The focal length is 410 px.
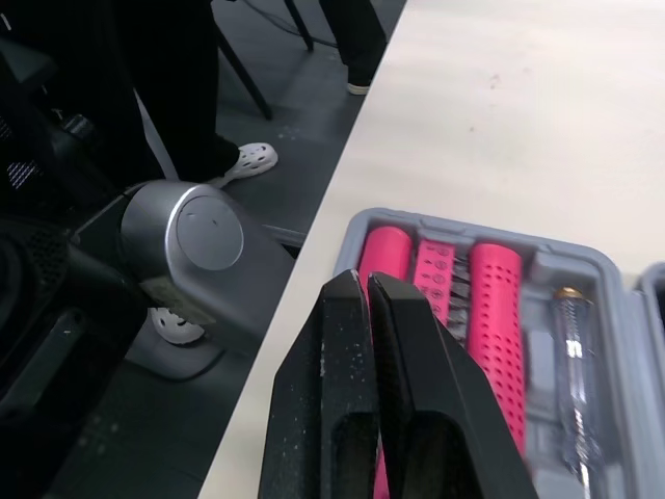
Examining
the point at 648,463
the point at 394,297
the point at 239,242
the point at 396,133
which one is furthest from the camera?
the point at 239,242

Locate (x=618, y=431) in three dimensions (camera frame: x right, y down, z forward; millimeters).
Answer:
(102, 63, 142)

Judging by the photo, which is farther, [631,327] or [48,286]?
[48,286]

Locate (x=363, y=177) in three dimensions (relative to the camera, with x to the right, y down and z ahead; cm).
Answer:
(2.1, -4.7, 25.1)

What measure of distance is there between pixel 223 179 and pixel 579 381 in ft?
3.794

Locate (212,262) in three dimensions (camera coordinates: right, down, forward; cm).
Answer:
(-8.7, 0.6, 30.5)

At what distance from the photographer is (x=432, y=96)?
11.79 inches

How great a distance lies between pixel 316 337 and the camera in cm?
7.2

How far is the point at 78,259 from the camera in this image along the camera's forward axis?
0.760 ft

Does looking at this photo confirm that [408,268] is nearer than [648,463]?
No

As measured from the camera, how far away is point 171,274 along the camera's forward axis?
0.932ft

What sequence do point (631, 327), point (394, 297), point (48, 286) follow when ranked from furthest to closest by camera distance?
point (48, 286) → point (631, 327) → point (394, 297)

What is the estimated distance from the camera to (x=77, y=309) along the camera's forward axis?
22.1 centimetres

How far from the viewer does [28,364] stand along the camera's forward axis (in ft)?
0.639

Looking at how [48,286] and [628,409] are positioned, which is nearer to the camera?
[628,409]

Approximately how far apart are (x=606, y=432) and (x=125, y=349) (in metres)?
0.261

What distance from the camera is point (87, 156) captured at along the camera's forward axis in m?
0.477

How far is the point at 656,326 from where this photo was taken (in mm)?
161

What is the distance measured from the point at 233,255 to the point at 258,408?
168mm

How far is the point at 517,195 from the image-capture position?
0.239m

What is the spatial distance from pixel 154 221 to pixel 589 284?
26.0cm

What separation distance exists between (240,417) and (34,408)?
0.106 metres

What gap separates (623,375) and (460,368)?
5.09 inches
